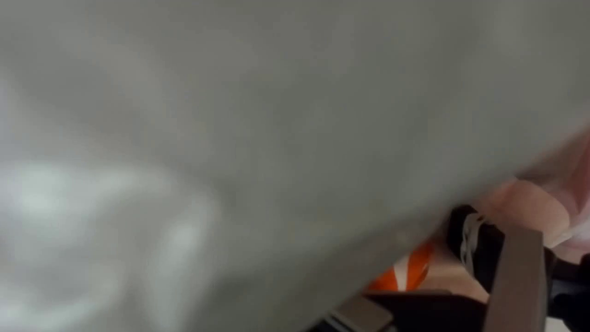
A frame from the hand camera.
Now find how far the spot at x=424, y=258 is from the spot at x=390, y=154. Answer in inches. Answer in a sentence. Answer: The spot at x=390, y=154 and the spot at x=424, y=258 sit about 2.0 inches from each other.
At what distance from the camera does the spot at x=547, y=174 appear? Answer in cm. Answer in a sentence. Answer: The spot at x=547, y=174 sits 16.3 centimetres from the camera.
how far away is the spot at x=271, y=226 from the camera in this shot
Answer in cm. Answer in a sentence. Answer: Along the camera's viewing axis, the spot at x=271, y=226 is 14.1 centimetres out.
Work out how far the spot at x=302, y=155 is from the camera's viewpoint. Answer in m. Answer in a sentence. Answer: The spot at x=302, y=155 sits 0.143 metres from the camera.
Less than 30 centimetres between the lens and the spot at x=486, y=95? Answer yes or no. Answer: Yes
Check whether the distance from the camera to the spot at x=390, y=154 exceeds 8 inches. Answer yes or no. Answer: No
